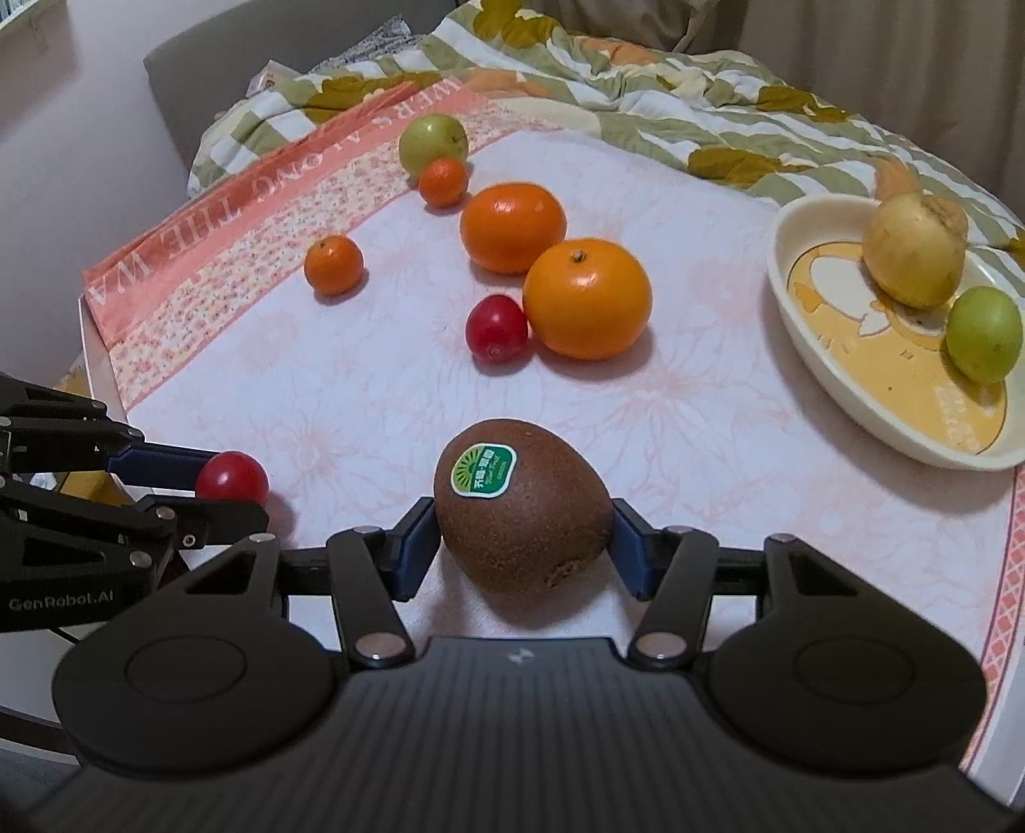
What width must the gripper clear to close on the brown kiwi? In centimetres, please. Leave out the unit. 4.6
How far is the cream oval dish from where the picture was taken? In centimetres, please. Leave out the unit. 16.8
Find the distance between the yellow pear-like fruit at column 913, row 254 and the cream oval dish at column 827, row 359. In centimetres, please. Leave out the unit. 11.2
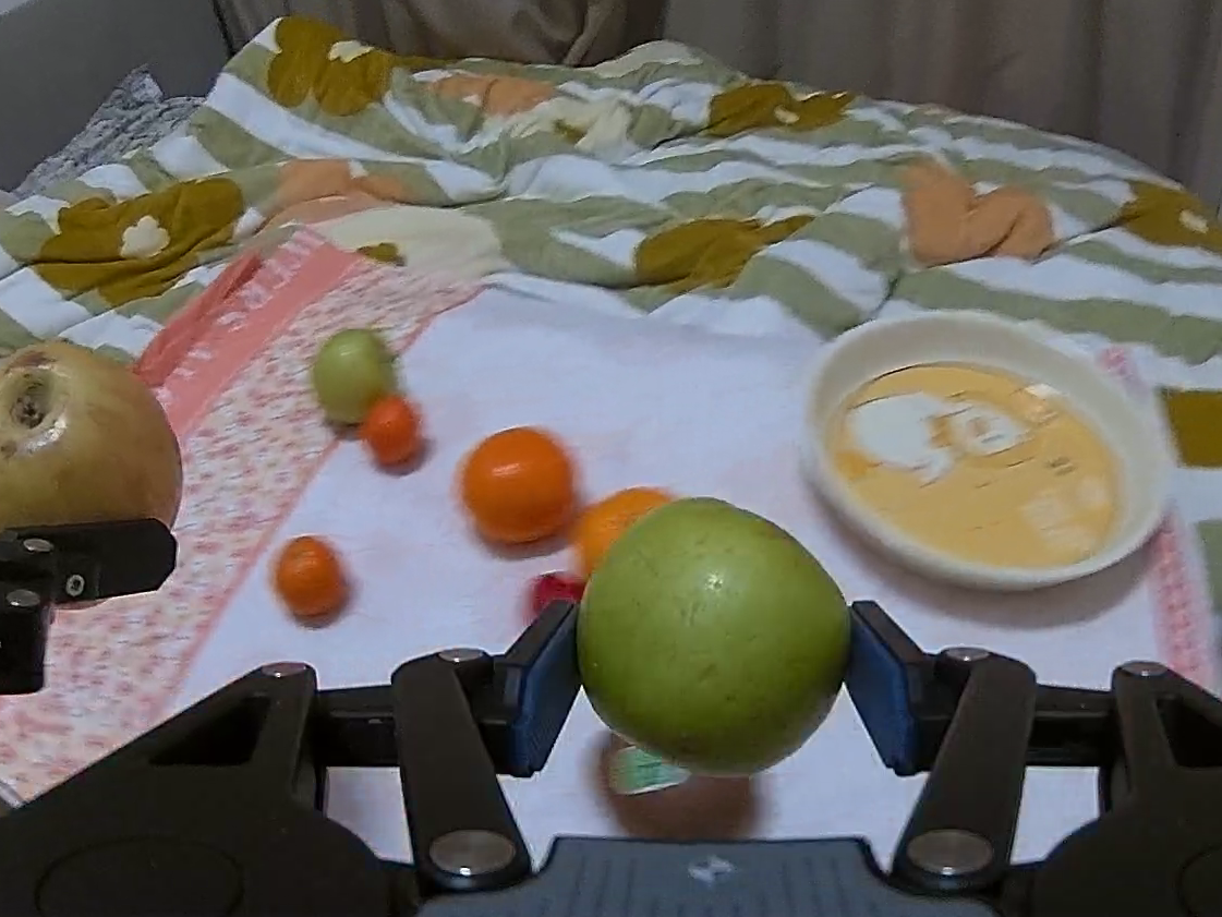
What width must the gripper clear to close on the green apple? In centimetres, please. Leave out the unit. 4.5
How far is the green apple from where the picture was taken? In centimetres, please. Leave out the unit. 11.7
Find the distance between the bowl at column 1150, row 453 and the green apple at column 711, row 635. In centimetres, please. Leave out the unit. 36.1
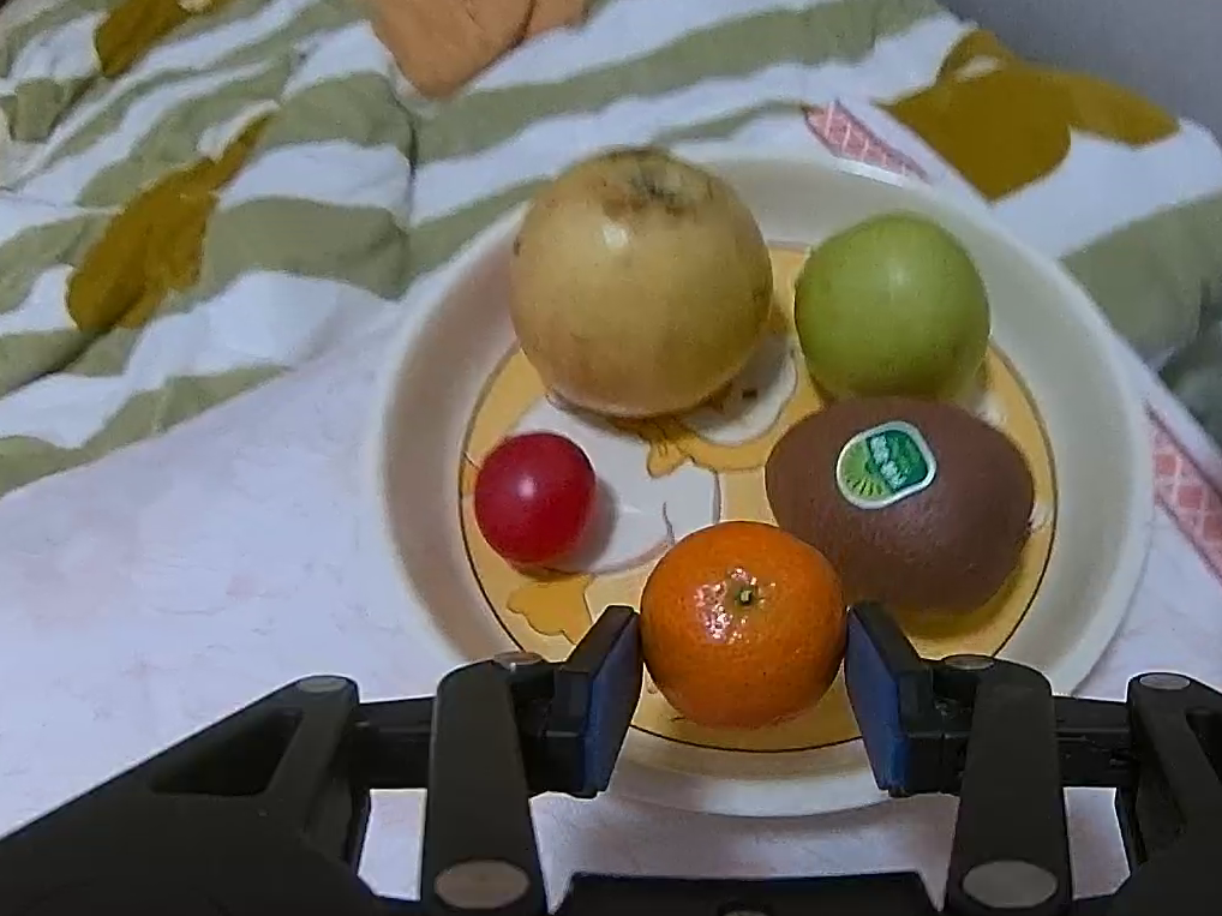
What width must the gripper clear to close on the sticker? In centimetres, please. Leave out the unit. 2.2
How far is the small red tomato from where the picture was taken? In centimetres, please. Leave out the unit. 20.9
Find the distance between the small mandarin at column 744, row 621 and the green apple at column 892, row 305. In centimetres, please. Leave out the unit. 10.7
